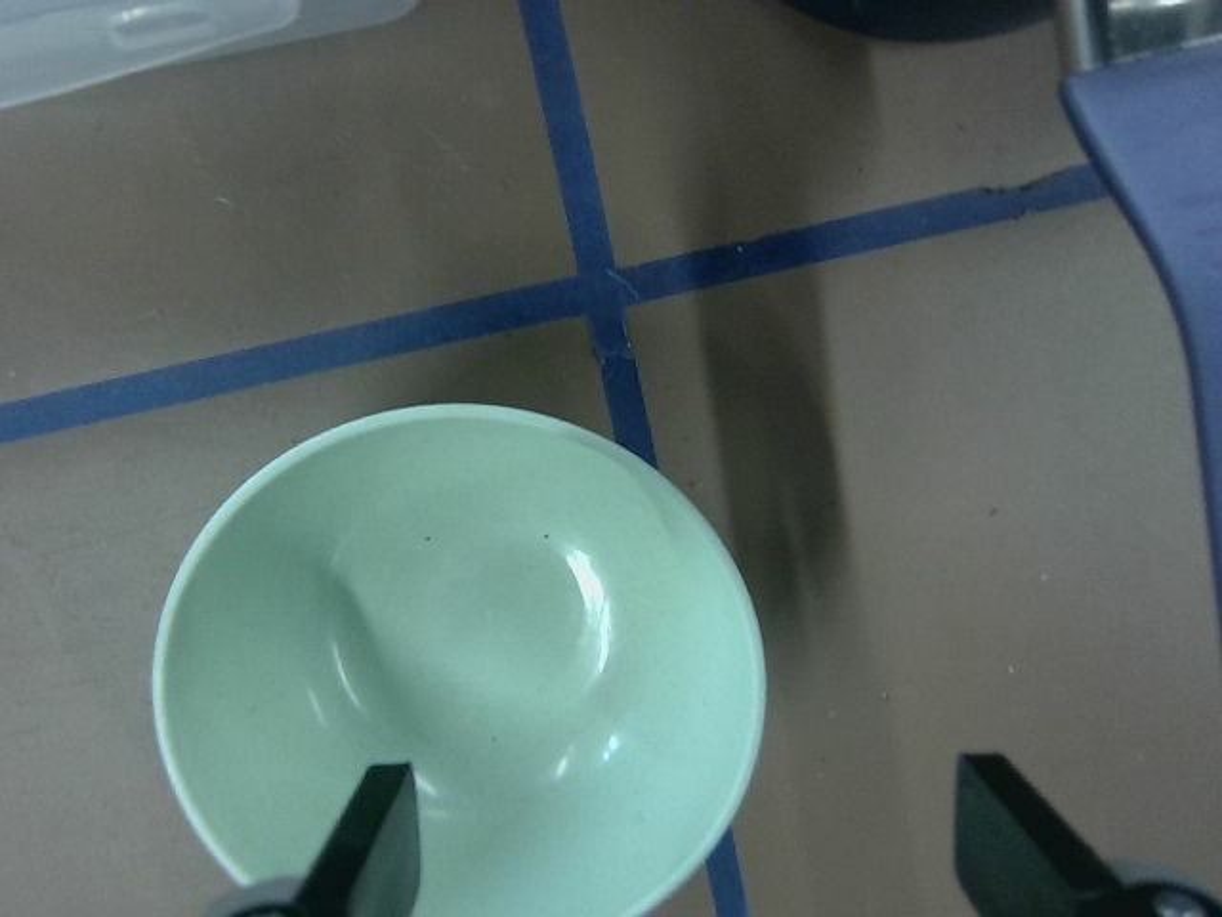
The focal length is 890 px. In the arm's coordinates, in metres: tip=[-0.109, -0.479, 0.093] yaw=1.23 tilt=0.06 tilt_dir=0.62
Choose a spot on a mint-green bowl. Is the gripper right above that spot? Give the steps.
Mint-green bowl: pixel (468, 593)
Where the gripper would land: (648, 643)
Offset right in the picture ~ -0.047 m
Offset up in the picture ~ 0.011 m
Picture right, in the arm's axes = (cos(yaw), sin(yaw)) = (cos(1.23), sin(1.23)) = (0.334, 0.942)
Picture up, in the arm's axes = (-sin(yaw), cos(yaw)) = (-0.942, 0.334)
Move = offset right * picture right + offset up * picture up = -0.047 * (0.334, 0.942) + 0.011 * (-0.942, 0.334) = (-0.026, -0.041) m
Target = tip + move = (-0.109, -0.479) + (-0.026, -0.041) = (-0.135, -0.520) m
Distance to move = sqrt((-0.026)**2 + (-0.041)**2) = 0.049 m
Lined up (within 0.02 m)? 0.049 >= 0.02, so no
